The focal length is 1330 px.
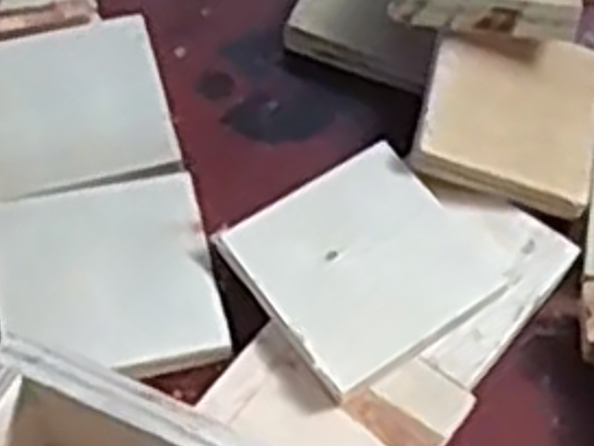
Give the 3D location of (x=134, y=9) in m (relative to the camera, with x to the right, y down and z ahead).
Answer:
(-0.078, -0.103, 0.662)

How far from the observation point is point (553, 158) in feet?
1.960

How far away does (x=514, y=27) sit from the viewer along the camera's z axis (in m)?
0.610

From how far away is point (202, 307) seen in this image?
563 mm

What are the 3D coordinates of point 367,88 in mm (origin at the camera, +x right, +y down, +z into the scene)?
(34, -64, 635)

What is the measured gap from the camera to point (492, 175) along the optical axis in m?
0.591

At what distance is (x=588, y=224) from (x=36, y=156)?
246 millimetres

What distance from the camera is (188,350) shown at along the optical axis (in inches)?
21.84

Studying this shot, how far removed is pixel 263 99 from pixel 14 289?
152 mm

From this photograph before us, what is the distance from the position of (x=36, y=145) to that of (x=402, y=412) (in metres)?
0.202

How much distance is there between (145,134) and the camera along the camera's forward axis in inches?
23.83

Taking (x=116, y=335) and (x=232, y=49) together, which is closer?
(x=116, y=335)

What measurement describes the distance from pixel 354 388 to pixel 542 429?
0.081 m

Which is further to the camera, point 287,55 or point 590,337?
point 287,55

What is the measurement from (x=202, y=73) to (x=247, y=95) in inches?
0.97

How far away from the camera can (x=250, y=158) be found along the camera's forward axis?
0.611 metres

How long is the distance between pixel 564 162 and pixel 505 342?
92 millimetres

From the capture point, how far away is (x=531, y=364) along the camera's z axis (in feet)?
1.848

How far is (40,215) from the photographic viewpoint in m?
0.586

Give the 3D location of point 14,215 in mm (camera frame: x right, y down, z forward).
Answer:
(-119, -3, 584)
